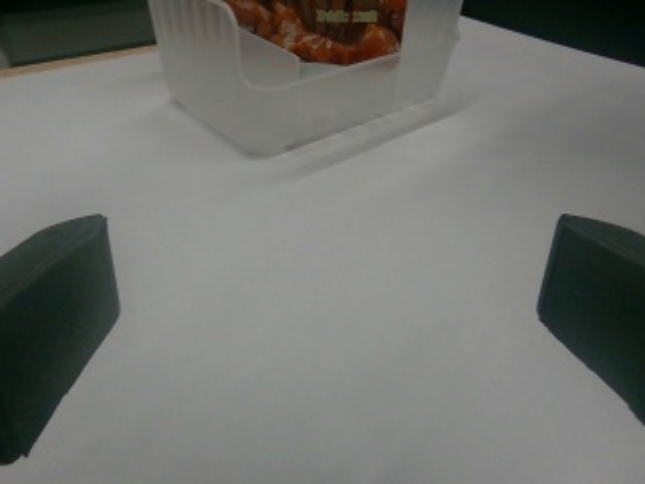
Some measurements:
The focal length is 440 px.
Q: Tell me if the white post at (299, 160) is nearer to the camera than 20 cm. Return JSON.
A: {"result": null}
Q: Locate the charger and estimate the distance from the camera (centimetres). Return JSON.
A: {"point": null, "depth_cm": null}
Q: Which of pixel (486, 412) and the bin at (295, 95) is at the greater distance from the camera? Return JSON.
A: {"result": "bin at (295, 95)"}
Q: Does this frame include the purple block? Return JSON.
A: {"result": false}
